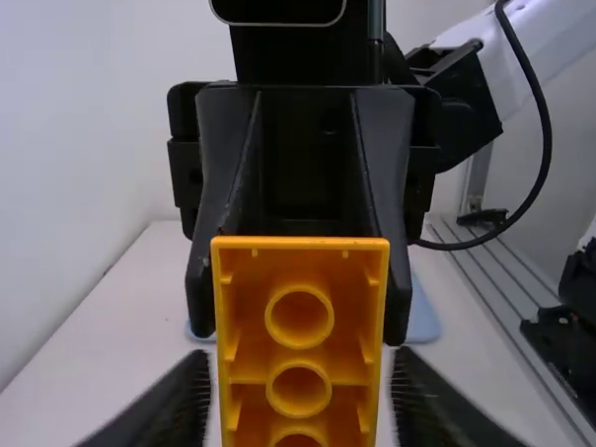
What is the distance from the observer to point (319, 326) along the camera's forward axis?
2.93 inches

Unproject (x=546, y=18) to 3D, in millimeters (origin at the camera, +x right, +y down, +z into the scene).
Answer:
(149, -123, 229)

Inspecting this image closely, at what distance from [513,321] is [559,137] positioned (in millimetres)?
500

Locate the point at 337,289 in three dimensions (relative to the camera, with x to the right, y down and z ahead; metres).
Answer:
(0.008, 0.013, 0.075)

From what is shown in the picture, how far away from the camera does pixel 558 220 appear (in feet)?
2.985

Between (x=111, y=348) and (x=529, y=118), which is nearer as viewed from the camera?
(x=111, y=348)

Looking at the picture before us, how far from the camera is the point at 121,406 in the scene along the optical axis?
460 millimetres

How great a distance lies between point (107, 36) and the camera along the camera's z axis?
0.766 meters

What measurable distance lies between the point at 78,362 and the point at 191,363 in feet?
1.810

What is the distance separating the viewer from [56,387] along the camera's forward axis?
0.488 m

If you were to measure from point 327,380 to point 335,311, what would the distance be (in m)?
0.013

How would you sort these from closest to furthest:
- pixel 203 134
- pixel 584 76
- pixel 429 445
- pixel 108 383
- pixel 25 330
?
1. pixel 429 445
2. pixel 203 134
3. pixel 108 383
4. pixel 25 330
5. pixel 584 76

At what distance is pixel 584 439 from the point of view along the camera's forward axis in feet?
1.318

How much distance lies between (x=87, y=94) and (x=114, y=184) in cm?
18.4

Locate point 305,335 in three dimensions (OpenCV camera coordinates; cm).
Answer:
(0.1, 2.2, 7.4)

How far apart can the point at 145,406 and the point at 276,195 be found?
0.303 ft

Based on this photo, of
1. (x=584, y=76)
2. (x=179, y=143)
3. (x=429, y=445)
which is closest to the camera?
(x=429, y=445)

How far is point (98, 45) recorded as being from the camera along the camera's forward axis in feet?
2.418

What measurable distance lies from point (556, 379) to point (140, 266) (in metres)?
0.709

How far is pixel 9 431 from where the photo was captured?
0.432 meters

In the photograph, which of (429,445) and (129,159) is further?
(129,159)

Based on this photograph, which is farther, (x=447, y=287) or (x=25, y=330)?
(x=447, y=287)

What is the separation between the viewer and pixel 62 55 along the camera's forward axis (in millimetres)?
631
